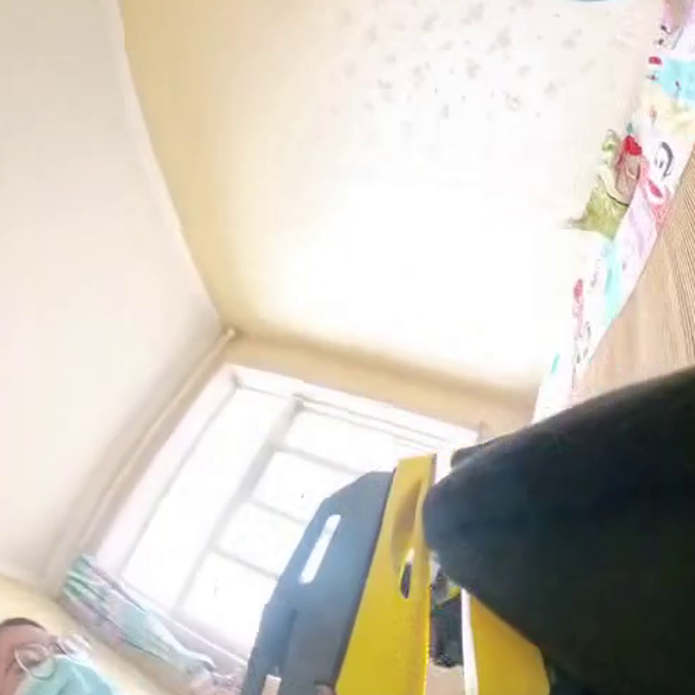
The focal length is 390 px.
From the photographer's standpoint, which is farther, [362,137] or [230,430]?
[230,430]

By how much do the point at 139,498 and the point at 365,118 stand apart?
267.1cm

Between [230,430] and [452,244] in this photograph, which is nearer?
[452,244]

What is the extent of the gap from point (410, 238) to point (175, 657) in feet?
8.353

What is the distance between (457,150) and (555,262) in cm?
69.7

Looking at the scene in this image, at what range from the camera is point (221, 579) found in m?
2.187

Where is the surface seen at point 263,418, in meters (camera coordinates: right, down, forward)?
(-0.665, 0.528, 3.050)

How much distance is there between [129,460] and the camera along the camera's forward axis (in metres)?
2.613

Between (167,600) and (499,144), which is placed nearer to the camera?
(499,144)

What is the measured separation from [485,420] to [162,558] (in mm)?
2427

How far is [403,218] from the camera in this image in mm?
2019

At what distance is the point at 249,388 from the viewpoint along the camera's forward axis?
3.303 meters

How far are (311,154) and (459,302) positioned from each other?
1131mm

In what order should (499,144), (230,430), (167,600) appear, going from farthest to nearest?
(230,430), (167,600), (499,144)

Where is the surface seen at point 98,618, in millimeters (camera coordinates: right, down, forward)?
(-1638, 1450, 1798)

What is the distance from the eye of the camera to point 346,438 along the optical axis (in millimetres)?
2838

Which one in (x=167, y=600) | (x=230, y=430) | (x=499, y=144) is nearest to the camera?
(x=499, y=144)

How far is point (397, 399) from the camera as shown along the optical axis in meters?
2.714

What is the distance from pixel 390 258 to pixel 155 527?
2.384 metres

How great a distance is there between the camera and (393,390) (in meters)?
2.766

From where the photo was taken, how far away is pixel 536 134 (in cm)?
142.7

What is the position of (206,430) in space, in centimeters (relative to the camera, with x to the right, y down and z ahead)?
(-114.6, 59.8, 306.0)

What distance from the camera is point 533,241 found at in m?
1.749
